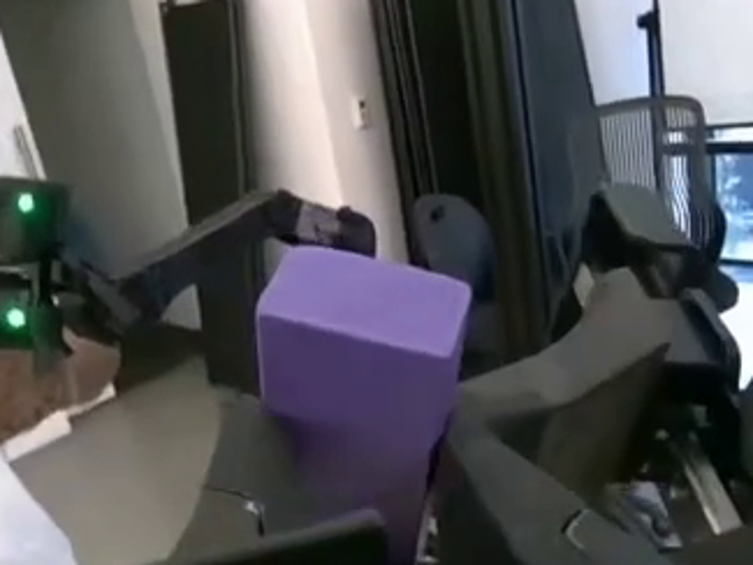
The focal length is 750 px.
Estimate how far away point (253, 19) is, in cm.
311.2
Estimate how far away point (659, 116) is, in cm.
255.3
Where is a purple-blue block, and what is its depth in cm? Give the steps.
Position in the image: (360, 318)
Edges: (263, 375), (444, 424)
Apparent size = √((444 - 263)² + (424 - 375)²) = 188 px
Actual size ≈ 2.4 cm
Depth = focal length × actual size / apparent size = 750 × 2.4 / 188 = 9.6 cm
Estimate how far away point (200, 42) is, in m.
3.206
